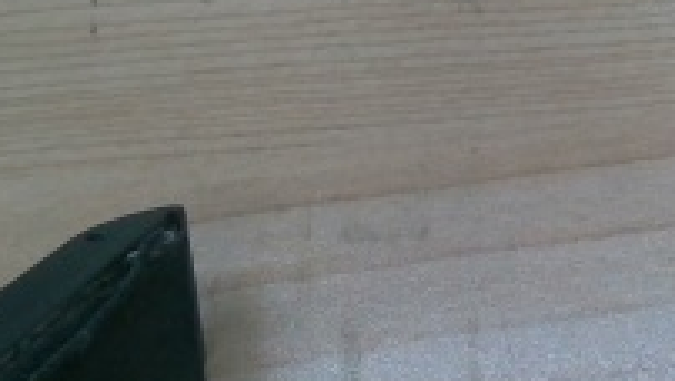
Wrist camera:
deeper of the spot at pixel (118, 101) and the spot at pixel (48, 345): spot at pixel (118, 101)
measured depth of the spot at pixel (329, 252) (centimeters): 10.6
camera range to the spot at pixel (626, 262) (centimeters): 9.6
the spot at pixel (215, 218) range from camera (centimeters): 11.2
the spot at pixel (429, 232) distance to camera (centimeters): 10.4
